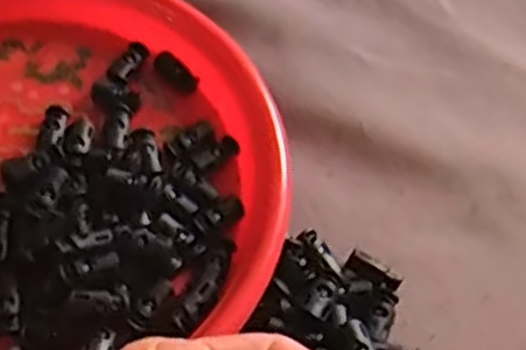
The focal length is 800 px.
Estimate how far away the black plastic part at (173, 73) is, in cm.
43.6
